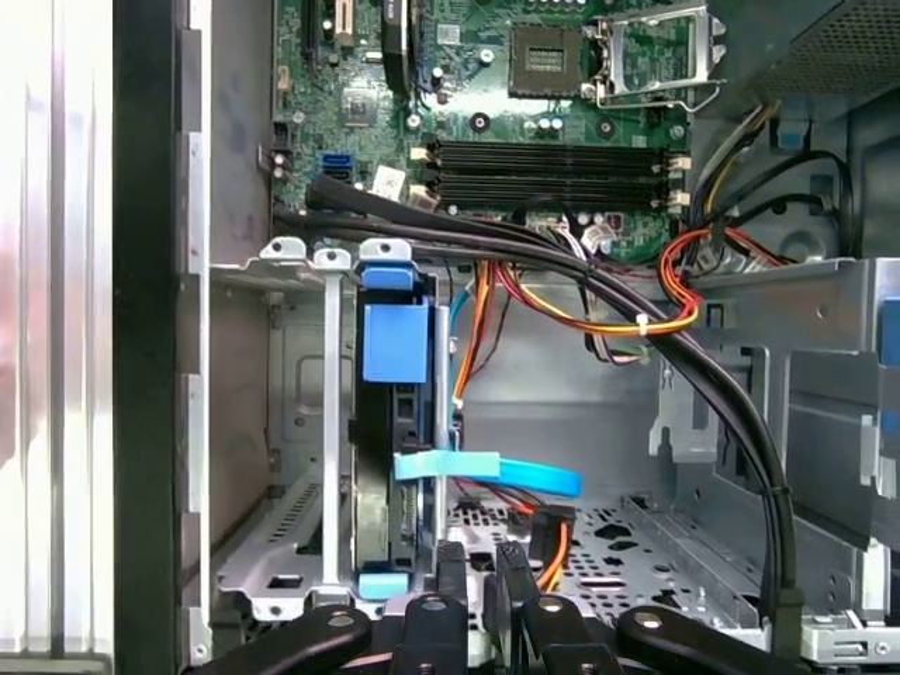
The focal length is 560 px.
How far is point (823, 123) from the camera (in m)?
0.344
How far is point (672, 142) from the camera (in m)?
0.330
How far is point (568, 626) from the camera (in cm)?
10.3
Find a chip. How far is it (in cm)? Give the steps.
Pixel: (544, 55)
Opposite edges: (511, 61), (580, 61)
Apparent size = 580 − 511 = 69 px
Physical size ≈ 4.1 cm
Depth = focal length × physical size / apparent size = 560 × 4.1 / 69 = 33.3 cm
